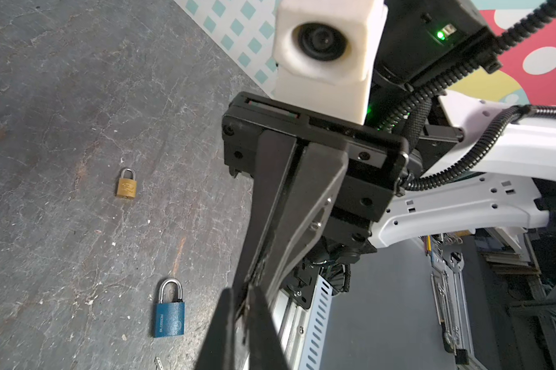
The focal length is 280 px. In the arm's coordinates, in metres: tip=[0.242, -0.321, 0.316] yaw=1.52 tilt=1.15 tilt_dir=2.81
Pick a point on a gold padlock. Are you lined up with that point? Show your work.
Gold padlock: at (125, 190)
Going straight down, the gripper lands at: (94, 338)
Error right in the image ≈ -0.004 m
Error up in the image ≈ 0.163 m
Image right, in the arm's axes = (cos(yaw), sin(yaw)) = (cos(1.52), sin(1.52)) = (0.051, 0.999)
Image up, in the arm's axes = (-sin(yaw), cos(yaw)) = (-0.999, 0.051)
Move = error right · image right + error up · image up = -0.004 · (0.051, 0.999) + 0.163 · (-0.999, 0.051) = (-0.163, 0.004) m
Goal = tip + move = (0.242, -0.321) + (-0.163, 0.004) = (0.079, -0.317) m
Length of the move = √((-0.163)² + 0.004²) = 0.163 m
Lined up (within 0.02 m)? 0.163 ≥ 0.02, so no
